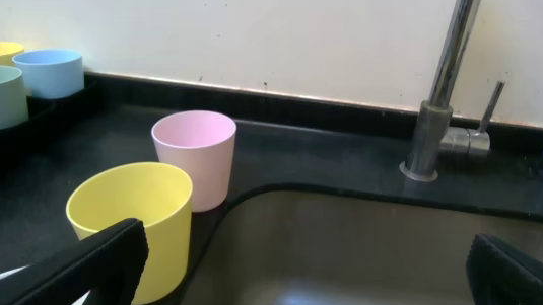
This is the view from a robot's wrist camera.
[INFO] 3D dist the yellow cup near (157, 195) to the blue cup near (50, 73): 30.7 centimeters
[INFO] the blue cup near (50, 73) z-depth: 44.2 centimeters
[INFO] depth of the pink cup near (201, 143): 37.0 centimeters
